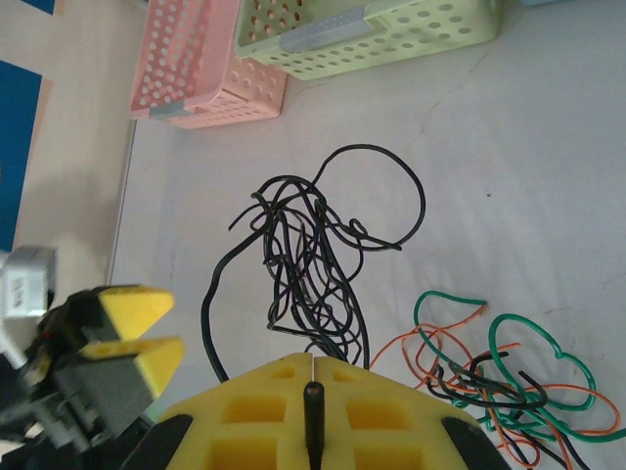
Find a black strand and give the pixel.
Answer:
(294, 255)

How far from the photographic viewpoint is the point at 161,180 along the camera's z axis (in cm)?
57.9

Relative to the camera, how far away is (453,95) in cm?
28.2

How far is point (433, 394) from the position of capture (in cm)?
26.1

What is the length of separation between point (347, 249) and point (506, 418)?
165 millimetres

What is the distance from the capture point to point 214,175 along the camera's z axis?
483 millimetres

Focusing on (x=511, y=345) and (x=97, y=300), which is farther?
(x=97, y=300)

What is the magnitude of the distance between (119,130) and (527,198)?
74.9 cm

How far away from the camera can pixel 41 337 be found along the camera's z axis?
0.27 meters

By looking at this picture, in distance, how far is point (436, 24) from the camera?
253 millimetres

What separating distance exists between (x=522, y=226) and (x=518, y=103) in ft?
0.27

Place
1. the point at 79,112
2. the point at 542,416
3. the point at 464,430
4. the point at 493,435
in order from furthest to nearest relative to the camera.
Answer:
the point at 79,112
the point at 493,435
the point at 542,416
the point at 464,430

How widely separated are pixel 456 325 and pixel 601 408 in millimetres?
85

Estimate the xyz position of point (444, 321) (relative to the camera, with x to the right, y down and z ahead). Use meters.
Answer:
(0.092, 0.060, 0.265)

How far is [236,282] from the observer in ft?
1.40

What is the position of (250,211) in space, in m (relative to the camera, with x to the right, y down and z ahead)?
(-0.066, -0.025, 0.424)

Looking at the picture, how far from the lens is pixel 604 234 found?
0.694 feet

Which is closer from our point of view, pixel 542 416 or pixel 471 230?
pixel 542 416
